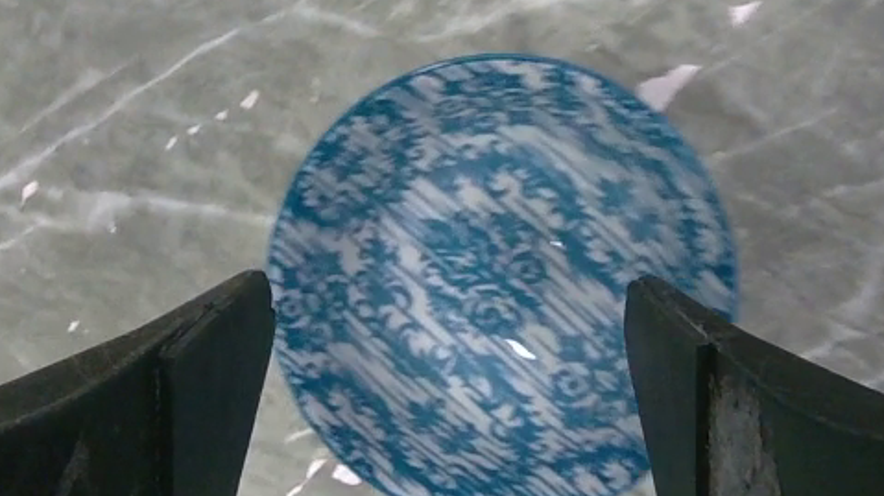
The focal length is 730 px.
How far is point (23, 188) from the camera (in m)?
0.245
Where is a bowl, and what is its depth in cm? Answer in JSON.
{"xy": [447, 305], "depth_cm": 22.8}
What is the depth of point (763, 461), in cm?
8.3
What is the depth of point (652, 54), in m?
0.236
